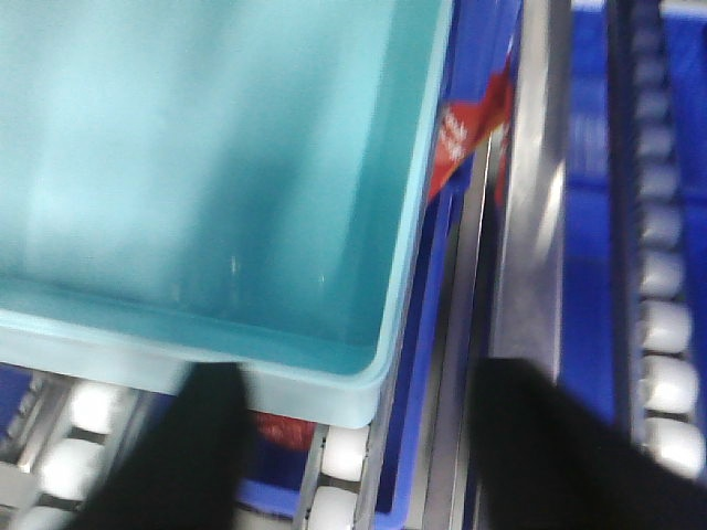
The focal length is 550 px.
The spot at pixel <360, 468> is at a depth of twenty-eight centimetres.
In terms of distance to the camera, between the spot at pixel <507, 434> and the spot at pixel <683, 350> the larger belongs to the spot at pixel <683, 350>.
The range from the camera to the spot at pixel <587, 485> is seven centimetres.
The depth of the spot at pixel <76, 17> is thirty-four centimetres.
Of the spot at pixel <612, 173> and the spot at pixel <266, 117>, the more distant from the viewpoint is the spot at pixel <612, 173>.
